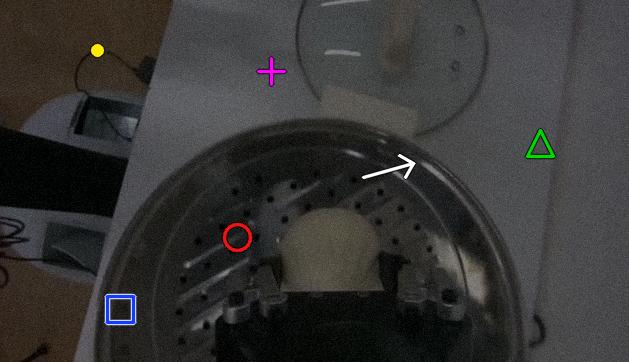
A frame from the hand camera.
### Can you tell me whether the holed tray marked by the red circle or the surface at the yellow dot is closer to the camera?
the holed tray marked by the red circle

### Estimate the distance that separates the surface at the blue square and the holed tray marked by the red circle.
10.4cm

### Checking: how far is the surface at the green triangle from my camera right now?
46.4cm

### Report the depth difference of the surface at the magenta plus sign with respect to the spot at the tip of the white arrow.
21.5cm

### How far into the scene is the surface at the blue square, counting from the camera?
22.9cm

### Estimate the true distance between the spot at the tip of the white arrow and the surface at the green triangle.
32.8cm

